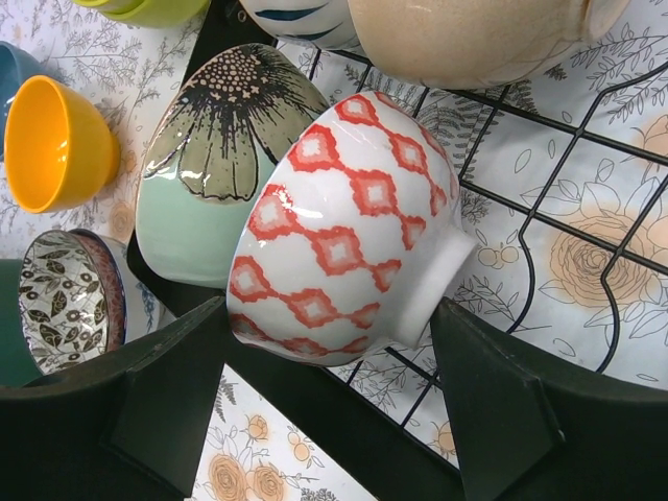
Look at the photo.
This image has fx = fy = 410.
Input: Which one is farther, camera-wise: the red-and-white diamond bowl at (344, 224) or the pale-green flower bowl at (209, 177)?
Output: pale-green flower bowl
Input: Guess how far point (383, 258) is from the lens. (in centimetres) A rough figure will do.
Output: 12
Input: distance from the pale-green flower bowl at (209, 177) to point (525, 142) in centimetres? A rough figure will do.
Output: 15
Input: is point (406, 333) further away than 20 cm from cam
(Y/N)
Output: N
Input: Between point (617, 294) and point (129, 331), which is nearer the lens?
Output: point (617, 294)
